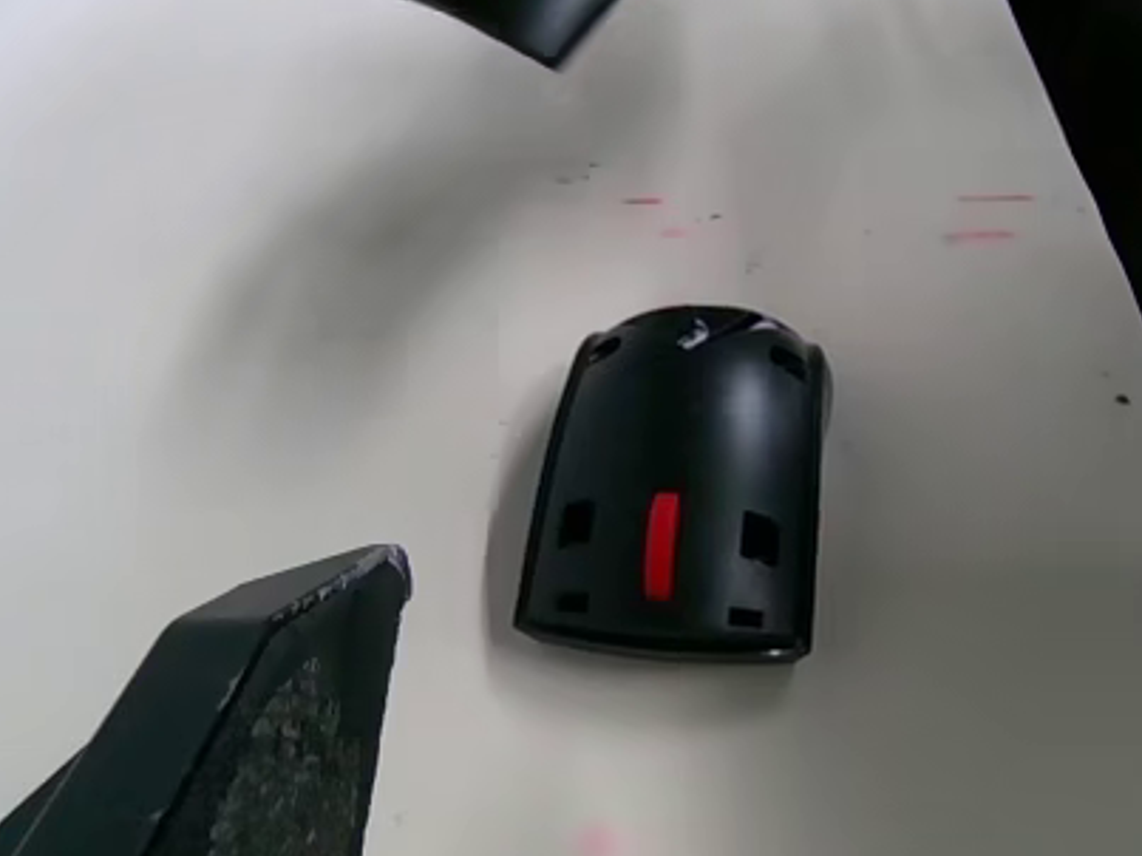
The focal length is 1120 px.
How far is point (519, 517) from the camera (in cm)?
25.2
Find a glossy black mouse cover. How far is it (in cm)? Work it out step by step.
Position in the image: (675, 505)
Edges: (541, 470), (818, 491)
Span in pixels = √((818 − 541)² + (491 − 470)²) = 278 px
Physical span ≈ 5.7 cm
Distance from the camera = focal length × physical span / span in pixels = 1120 × 5.7 / 278 = 23.0 cm
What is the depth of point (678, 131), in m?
0.368
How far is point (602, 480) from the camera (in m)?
0.220
